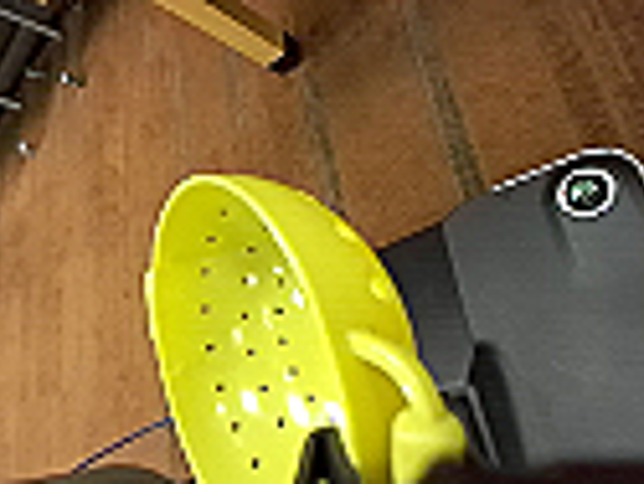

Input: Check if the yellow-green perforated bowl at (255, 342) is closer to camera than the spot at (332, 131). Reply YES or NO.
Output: YES
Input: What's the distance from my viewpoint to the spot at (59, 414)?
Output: The spot at (59, 414) sits about 1932mm away.
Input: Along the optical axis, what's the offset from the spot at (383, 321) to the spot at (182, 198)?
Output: My estimate is 43mm.
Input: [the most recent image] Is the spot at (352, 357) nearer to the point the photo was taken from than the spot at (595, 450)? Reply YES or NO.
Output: YES
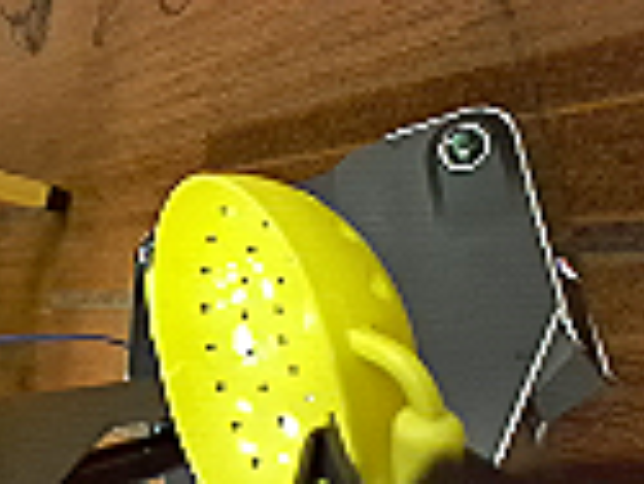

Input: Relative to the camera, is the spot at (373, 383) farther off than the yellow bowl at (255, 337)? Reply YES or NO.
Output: NO
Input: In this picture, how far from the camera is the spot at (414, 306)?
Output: It's about 516mm away.
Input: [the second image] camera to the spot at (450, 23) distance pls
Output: 847mm, roughly.
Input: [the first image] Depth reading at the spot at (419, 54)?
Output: It's about 1015mm away.
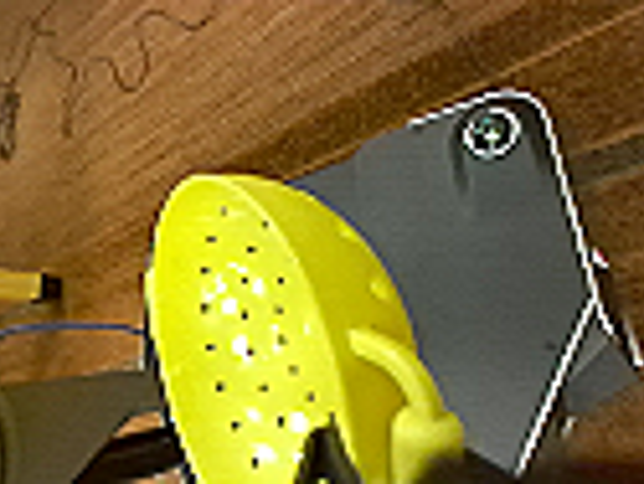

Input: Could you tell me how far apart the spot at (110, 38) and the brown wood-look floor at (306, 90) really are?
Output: Just about 828mm.
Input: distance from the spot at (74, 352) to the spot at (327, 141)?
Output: About 962mm.
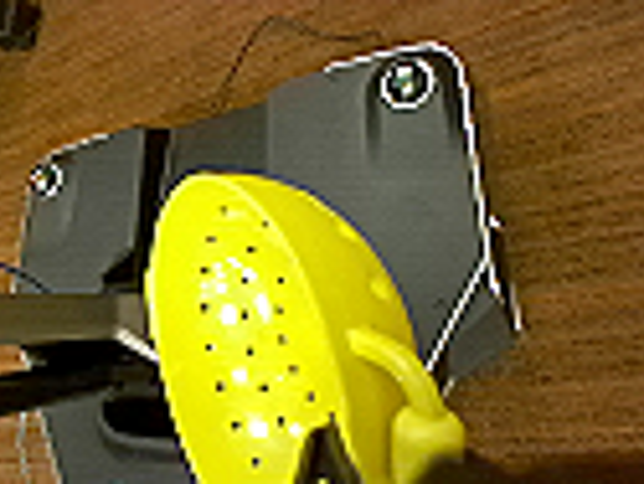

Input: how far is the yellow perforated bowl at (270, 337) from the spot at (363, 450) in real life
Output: roughly 86mm
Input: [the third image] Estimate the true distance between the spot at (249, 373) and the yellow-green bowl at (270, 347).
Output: The distance is about 17mm.
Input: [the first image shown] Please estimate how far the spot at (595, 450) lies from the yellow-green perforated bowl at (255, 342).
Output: ~468mm
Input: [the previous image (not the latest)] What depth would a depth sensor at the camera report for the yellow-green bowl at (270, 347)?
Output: Looks like 209mm.
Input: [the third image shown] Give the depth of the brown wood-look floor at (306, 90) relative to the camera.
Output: That's 1009mm.
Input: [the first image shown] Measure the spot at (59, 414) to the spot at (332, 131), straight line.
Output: 1698mm
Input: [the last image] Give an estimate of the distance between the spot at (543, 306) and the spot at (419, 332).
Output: The distance is about 234mm.
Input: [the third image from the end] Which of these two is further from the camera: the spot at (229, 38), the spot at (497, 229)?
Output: Farther: the spot at (229, 38)
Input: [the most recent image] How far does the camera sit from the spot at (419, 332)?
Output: Somewhere near 421mm.
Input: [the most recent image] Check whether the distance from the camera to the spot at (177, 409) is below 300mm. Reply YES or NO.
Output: YES
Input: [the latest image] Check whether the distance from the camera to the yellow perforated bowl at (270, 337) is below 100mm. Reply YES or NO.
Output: NO
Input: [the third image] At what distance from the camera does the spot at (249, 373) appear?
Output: 213mm from the camera.
